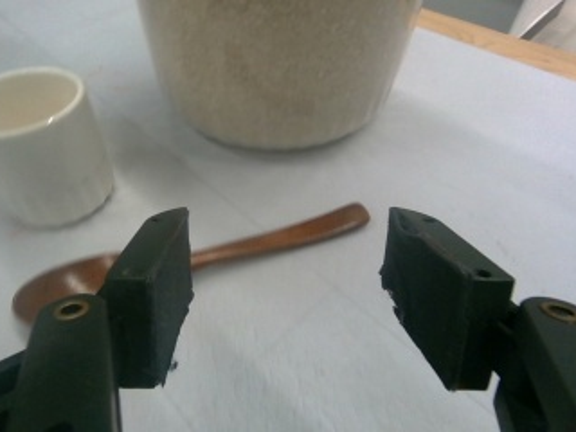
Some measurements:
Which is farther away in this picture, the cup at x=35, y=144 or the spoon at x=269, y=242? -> The spoon
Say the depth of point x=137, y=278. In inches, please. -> 2.7 inches
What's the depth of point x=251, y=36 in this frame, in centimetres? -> 18.9 centimetres
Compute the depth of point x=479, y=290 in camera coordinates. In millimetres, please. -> 72 millimetres
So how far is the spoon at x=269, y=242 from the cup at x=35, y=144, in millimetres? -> 124 millimetres
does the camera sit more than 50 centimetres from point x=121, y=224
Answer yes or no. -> No
